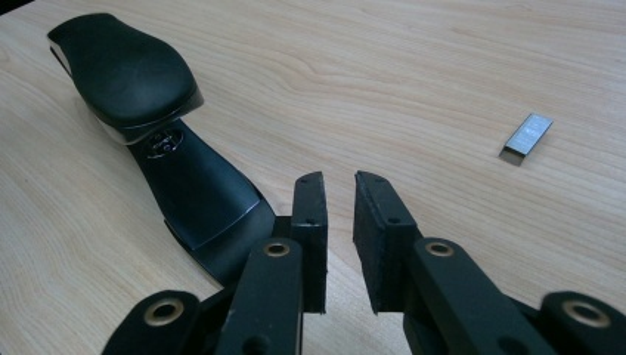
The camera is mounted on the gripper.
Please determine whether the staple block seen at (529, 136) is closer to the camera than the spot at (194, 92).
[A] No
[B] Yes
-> [A]
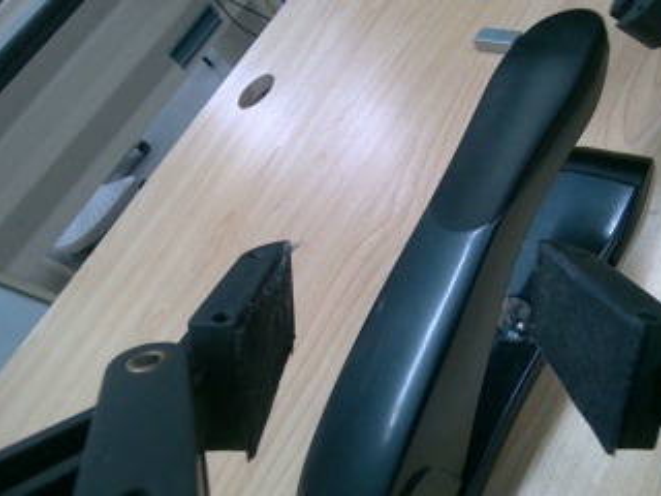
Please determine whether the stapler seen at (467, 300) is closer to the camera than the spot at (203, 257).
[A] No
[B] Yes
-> [B]
